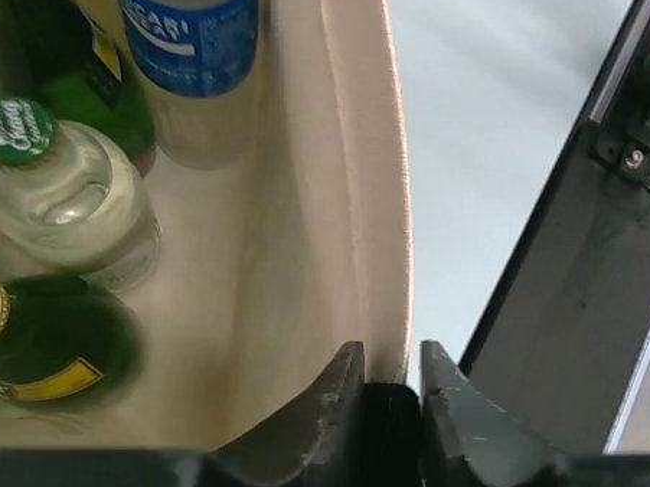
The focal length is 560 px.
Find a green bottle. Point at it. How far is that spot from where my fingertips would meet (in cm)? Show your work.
Where the fingertips would meet: at (389, 353), depth: about 14.9 cm
Green bottle: at (56, 58), depth: about 25.0 cm
Ahead = object depth - fingertip depth = 25.0 - 14.9 = 10.1 cm
Right of the fingertips: about -15.1 cm
Down from the fingertips: about -12.0 cm
Straight-line distance = sqrt(ahead^2 + right^2 + down^2) = sqrt(10.1^2 + (-15.1)^2 + (-12.0)^2) = 21.8 cm
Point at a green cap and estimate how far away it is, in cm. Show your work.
Pixel: (12, 130)
Opposite edges: (14, 97), (14, 166)
Span in the image = 166 - 97 = 69 px
True span: about 2.6 cm
Distance = focal length * true span / span in the image = 560 * 2.6 / 69 = 21.1 cm
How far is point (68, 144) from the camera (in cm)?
22.6
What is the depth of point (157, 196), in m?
0.36
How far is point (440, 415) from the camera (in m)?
0.10
